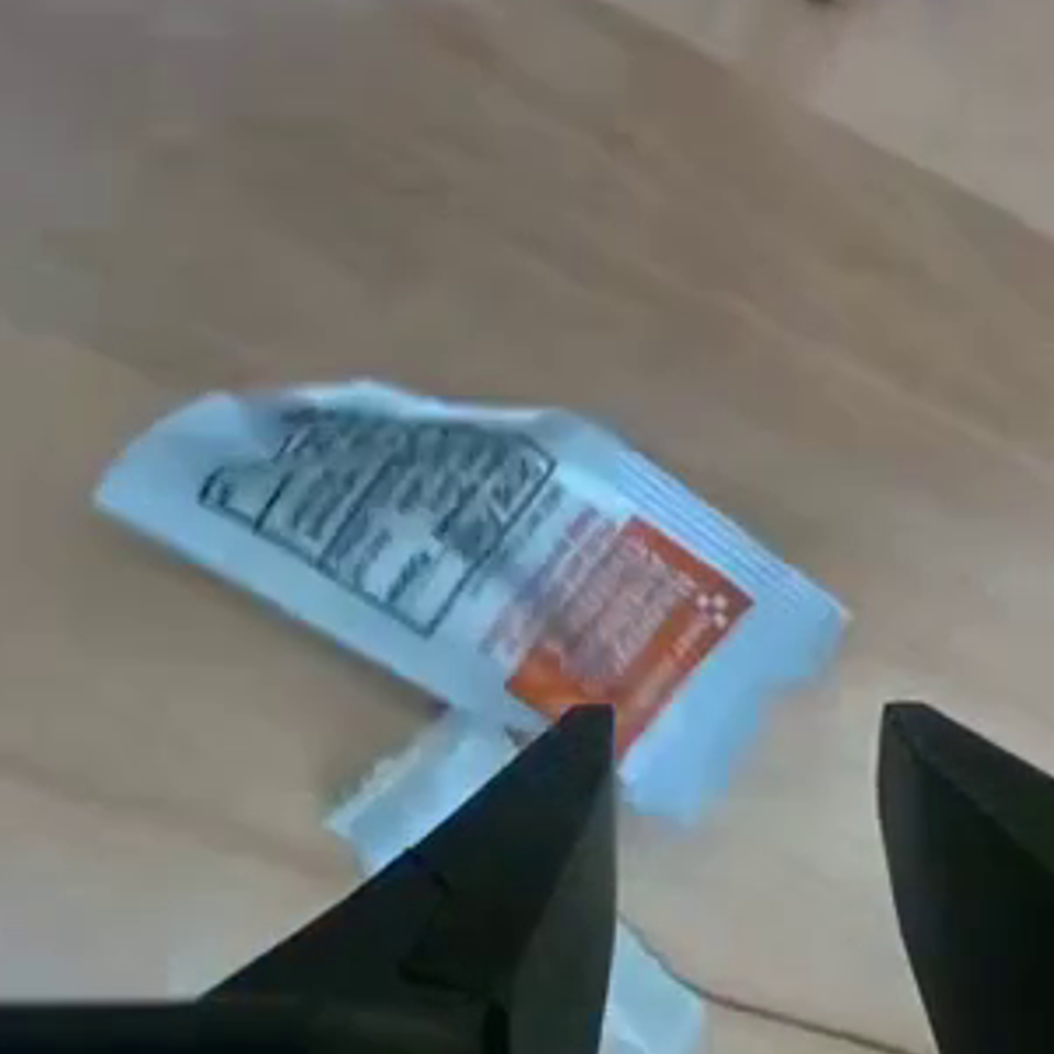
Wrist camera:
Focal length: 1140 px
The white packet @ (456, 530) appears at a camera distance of 0.108 m.
